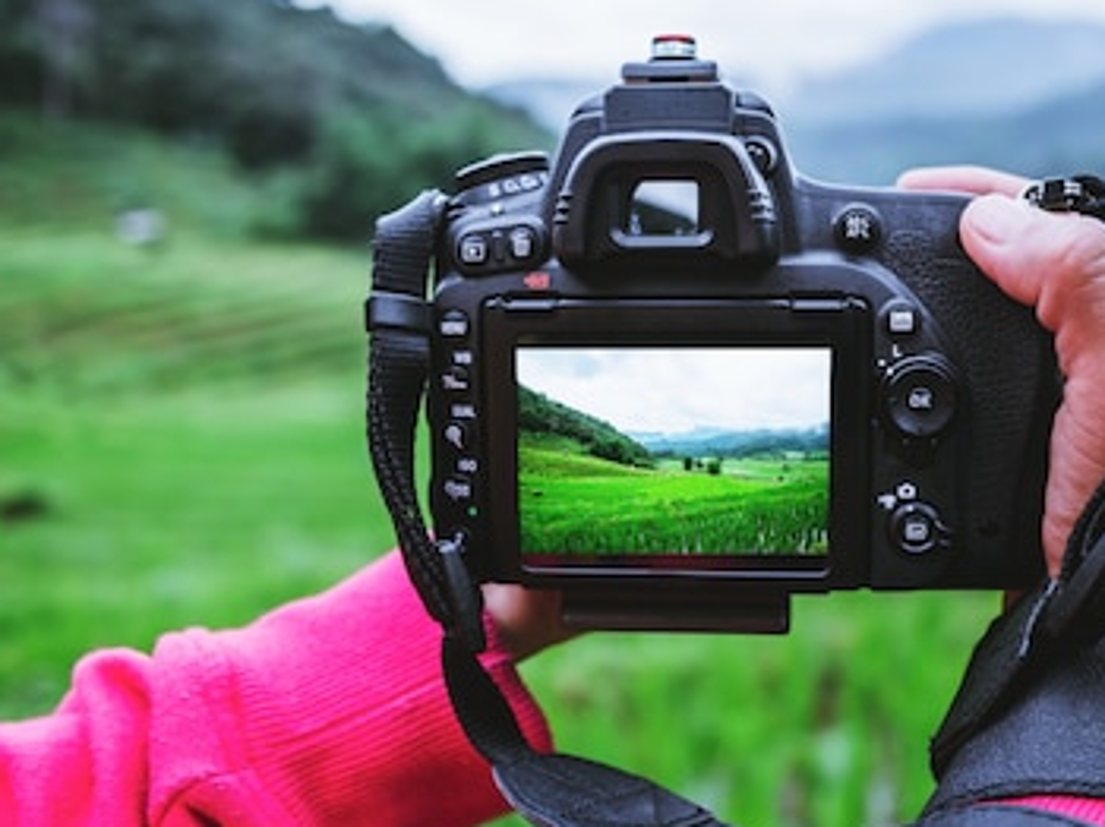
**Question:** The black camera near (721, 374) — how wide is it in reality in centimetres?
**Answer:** I'd estimate 14.5 cm.

